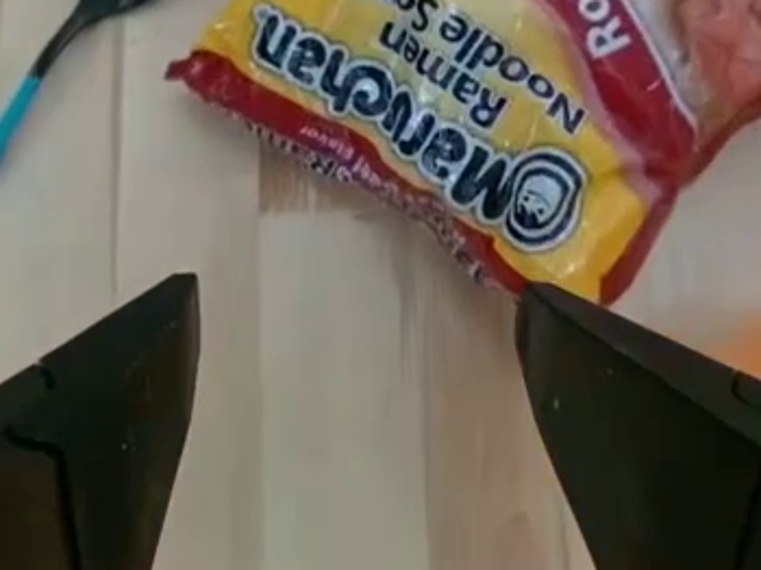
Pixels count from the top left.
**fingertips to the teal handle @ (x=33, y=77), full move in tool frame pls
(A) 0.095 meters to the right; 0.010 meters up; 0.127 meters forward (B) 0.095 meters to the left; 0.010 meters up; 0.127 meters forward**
B

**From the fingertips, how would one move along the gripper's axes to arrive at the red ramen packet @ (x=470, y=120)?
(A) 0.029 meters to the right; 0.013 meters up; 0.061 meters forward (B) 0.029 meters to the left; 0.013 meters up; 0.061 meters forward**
A

